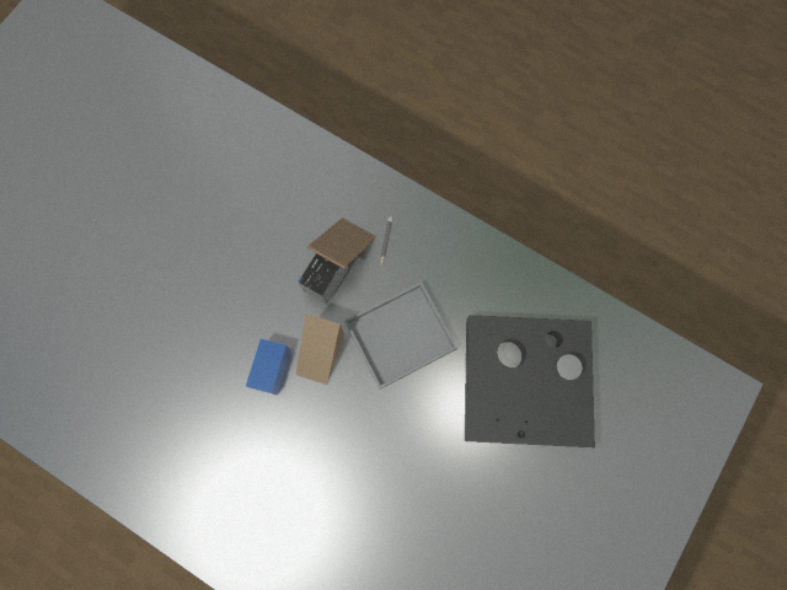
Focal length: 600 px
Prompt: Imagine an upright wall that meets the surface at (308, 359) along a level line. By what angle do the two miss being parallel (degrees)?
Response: 43 deg.

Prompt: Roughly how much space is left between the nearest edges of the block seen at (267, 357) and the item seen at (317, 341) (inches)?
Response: 0.8 inches.

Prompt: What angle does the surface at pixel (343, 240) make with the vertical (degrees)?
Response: 47 deg.

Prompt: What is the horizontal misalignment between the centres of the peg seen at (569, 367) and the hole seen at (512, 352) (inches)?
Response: 3.5 inches.

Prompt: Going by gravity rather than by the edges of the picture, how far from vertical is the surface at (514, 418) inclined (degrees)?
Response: 90 deg.

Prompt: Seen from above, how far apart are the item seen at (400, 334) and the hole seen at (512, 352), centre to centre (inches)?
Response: 7.4 inches.

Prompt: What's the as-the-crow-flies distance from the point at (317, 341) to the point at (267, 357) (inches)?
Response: 3.4 inches.

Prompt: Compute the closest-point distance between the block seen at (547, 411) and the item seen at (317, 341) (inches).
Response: 8.3 inches.

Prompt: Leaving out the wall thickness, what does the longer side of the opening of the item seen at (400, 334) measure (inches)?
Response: 5.5 inches.

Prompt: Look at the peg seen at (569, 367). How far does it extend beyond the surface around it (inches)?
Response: 1.0 inches.

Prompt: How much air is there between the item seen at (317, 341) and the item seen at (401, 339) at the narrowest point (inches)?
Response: 0.4 inches.

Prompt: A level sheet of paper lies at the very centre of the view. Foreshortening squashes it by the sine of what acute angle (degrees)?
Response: 77 deg.

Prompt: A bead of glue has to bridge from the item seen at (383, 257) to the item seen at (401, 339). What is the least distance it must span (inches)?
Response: 2.4 inches.

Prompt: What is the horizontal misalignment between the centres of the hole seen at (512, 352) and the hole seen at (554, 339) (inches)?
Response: 3.0 inches.

